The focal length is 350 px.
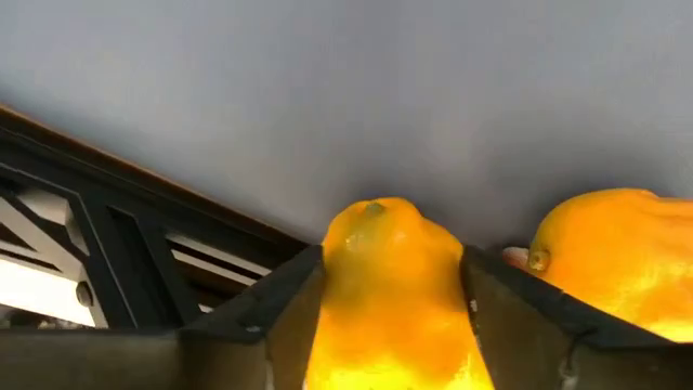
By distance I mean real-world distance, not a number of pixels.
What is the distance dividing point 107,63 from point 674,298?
0.185m

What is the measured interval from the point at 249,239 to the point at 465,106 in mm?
108

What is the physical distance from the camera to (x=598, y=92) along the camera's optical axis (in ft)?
0.355

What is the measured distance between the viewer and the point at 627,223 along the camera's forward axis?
103mm

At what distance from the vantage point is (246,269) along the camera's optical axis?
0.158 metres

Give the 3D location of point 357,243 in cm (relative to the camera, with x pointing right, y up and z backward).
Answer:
(0.2, -1.2, -9.7)

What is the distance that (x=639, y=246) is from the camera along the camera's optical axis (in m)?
0.099

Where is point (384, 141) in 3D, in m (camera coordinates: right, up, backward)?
(0.013, 0.021, -0.129)

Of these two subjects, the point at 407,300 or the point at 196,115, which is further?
the point at 196,115

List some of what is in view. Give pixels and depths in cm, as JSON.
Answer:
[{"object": "yellow lemon-like fruit", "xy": [381, 293], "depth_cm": 9.2}]

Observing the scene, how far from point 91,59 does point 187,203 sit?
63mm

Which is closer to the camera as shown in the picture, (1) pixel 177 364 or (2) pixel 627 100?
(1) pixel 177 364

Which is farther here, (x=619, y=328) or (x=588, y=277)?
(x=588, y=277)

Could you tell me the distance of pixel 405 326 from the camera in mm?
90

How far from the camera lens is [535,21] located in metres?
0.095

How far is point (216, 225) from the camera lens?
0.511 feet

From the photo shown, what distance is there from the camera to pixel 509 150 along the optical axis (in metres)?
0.127

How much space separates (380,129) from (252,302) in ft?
0.258
